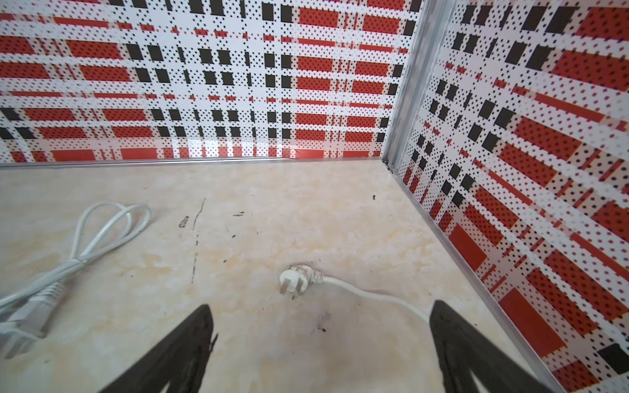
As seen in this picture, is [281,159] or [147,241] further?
[281,159]

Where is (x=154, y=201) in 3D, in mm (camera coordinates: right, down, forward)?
(-258, 15, 345)

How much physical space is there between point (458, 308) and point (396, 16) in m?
0.45

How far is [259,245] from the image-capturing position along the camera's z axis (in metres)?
0.30

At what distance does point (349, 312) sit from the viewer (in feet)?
0.80

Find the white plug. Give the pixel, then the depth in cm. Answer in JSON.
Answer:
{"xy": [294, 281], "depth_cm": 24.4}

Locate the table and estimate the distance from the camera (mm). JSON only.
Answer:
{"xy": [306, 211], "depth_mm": 359}

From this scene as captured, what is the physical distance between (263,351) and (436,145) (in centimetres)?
41.8

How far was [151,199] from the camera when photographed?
13.74 inches

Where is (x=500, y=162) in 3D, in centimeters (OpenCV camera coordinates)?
(25.6, -3.9, 31.0)

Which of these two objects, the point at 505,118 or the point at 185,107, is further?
the point at 185,107

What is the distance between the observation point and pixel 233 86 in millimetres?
425

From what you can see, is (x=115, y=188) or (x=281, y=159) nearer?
(x=115, y=188)

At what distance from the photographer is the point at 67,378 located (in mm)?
184

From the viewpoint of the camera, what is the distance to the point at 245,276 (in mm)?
266

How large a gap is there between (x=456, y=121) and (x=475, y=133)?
4.6cm

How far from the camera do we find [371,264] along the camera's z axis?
0.29m

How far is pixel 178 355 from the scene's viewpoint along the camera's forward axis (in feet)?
0.24

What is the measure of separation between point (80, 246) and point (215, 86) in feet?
1.01
